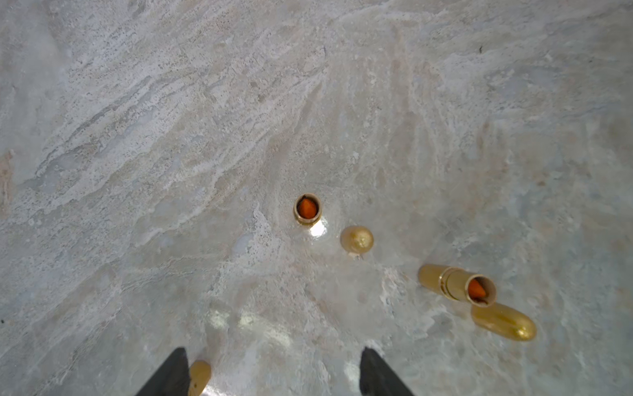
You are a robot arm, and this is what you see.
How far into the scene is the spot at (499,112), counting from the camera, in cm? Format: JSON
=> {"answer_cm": 24.1}
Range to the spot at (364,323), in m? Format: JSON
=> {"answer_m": 0.213}
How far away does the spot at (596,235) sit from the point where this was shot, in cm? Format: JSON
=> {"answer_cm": 23.1}
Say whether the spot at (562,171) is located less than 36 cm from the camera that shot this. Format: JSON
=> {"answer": true}
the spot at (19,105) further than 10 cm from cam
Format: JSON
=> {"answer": true}
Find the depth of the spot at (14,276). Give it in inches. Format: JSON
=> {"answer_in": 7.9}
